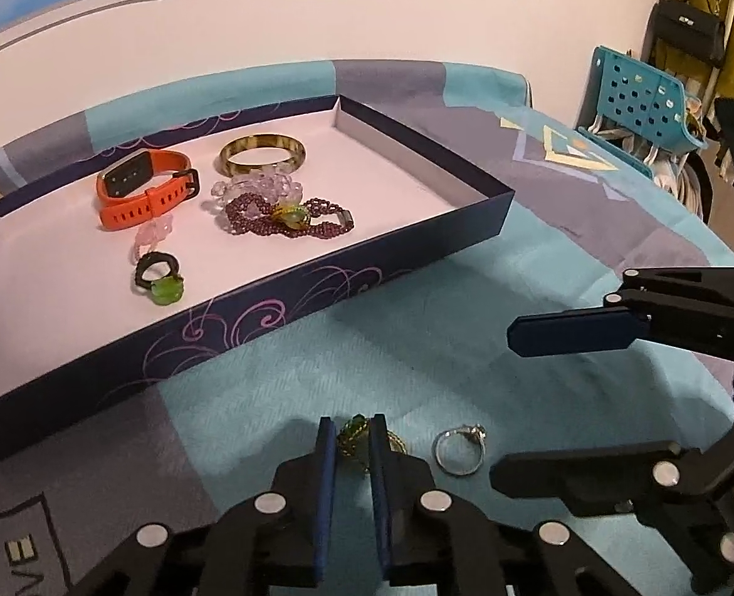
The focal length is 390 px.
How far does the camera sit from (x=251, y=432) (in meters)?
0.125

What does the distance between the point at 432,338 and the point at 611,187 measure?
308mm

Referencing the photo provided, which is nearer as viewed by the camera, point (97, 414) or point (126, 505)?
point (126, 505)

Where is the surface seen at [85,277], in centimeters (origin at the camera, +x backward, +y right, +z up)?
(-16.3, -14.7, 1.4)

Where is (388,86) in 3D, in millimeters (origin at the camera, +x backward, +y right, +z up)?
(-413, 28, 254)

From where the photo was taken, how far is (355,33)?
0.363m

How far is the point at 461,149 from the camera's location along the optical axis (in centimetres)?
31.4

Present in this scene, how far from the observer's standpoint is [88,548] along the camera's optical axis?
8.2 cm

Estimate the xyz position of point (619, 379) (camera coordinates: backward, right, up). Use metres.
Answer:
(-0.160, 0.127, -0.038)

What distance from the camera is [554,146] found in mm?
377

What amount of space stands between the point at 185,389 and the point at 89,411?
4.1 centimetres

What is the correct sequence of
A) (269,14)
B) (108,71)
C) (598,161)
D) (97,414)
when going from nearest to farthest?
(97,414)
(108,71)
(269,14)
(598,161)

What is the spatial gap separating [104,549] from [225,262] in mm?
141

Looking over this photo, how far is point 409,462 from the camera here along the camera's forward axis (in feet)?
0.305

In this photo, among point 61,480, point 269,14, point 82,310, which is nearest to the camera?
point 61,480

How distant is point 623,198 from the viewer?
314mm

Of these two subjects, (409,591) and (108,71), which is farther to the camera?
(108,71)

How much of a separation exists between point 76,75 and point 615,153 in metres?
0.949

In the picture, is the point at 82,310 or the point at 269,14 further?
the point at 269,14

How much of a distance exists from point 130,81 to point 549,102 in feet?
2.382

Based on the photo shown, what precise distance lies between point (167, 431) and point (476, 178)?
0.214 m

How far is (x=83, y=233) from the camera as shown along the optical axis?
188 mm

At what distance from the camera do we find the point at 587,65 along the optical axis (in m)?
0.639
